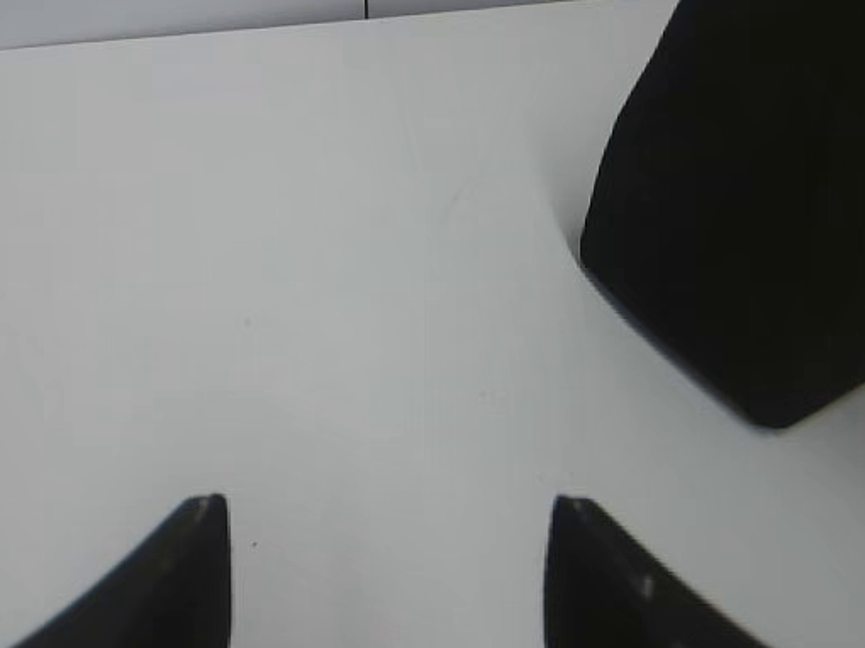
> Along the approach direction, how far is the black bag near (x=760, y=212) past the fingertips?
0.227 meters
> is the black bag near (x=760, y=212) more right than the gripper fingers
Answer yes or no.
yes
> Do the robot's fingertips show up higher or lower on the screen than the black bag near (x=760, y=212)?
lower
